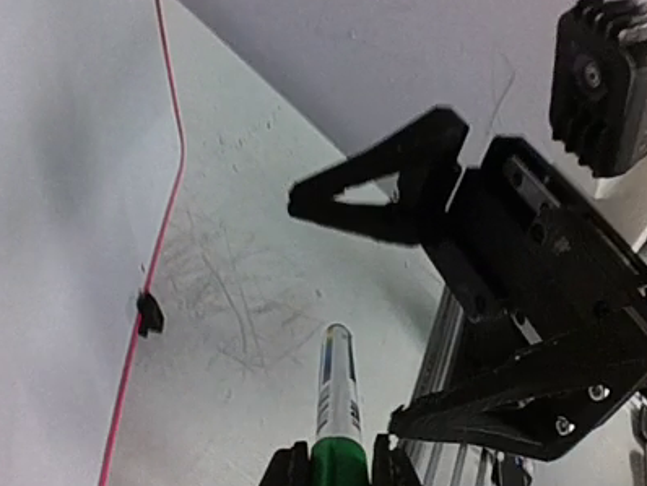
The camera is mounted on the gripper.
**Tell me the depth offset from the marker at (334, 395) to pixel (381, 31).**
About 51.0 cm

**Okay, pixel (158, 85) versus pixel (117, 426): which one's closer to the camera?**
Pixel (117, 426)

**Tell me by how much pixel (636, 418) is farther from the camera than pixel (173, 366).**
About 39.7 cm

